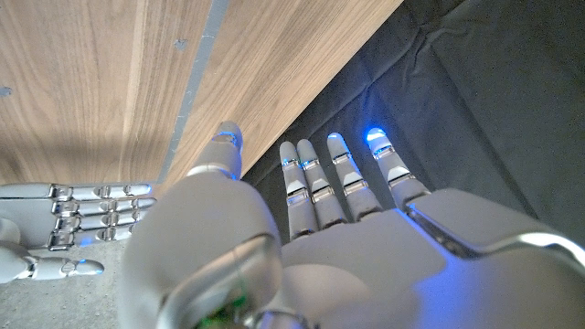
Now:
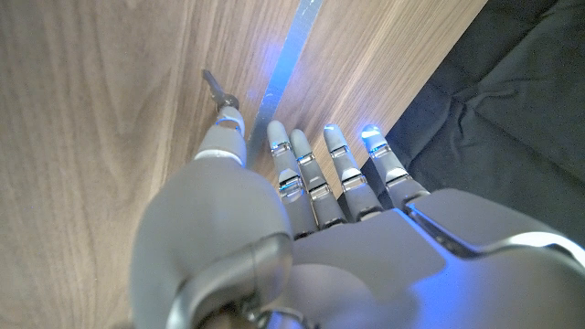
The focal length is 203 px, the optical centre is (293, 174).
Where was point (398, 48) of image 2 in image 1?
out of view
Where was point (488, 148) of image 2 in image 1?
[427, 80]
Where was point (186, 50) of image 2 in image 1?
out of view
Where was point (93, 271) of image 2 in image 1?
[99, 74]
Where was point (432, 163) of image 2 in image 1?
[385, 87]
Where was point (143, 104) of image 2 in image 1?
out of view
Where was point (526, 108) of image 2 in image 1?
[466, 48]
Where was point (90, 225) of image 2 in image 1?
[97, 26]
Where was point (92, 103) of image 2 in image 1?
out of view
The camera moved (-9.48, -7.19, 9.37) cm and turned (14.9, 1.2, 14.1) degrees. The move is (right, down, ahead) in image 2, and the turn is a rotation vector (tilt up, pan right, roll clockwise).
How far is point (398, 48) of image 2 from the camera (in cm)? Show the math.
In image 1: out of view, so can't triangulate
Estimated depth: about 23.5 cm
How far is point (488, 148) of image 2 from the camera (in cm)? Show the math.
In image 1: (427, 80)
Lens distortion: small, but non-square pixels can throw off triangulation
Estimated depth: about 30.4 cm
